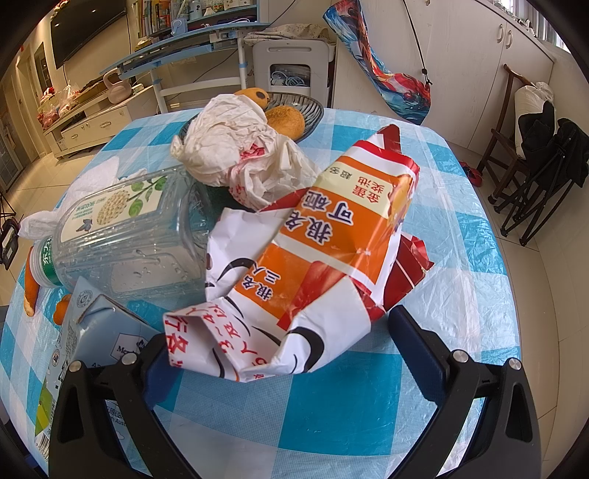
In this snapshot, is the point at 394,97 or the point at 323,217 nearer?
the point at 323,217

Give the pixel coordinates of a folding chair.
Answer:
(534,155)

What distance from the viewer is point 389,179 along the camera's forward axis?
0.325ft

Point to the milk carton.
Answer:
(96, 332)

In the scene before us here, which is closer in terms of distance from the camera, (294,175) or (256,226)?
(256,226)

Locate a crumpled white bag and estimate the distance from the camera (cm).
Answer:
(239,155), 10.2 cm

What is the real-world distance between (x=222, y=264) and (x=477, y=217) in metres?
0.194

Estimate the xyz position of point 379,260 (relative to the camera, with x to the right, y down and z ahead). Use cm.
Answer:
(3.1, 0.5, 8.0)

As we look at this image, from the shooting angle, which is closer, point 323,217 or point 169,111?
point 323,217

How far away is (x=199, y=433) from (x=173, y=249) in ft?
0.295

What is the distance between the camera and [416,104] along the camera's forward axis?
29.23 inches

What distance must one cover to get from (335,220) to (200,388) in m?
0.101

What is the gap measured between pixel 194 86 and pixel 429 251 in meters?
1.299

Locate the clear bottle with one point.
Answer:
(125, 240)

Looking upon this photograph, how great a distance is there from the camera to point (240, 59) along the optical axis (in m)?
0.755

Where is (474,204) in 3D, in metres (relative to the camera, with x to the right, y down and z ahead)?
(0.160, -0.039, 0.153)

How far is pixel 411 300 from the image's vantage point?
11.1 cm

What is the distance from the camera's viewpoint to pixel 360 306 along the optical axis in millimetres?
72

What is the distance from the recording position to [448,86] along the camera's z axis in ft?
2.099

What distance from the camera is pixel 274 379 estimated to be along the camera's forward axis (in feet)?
0.304

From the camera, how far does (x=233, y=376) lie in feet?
0.215
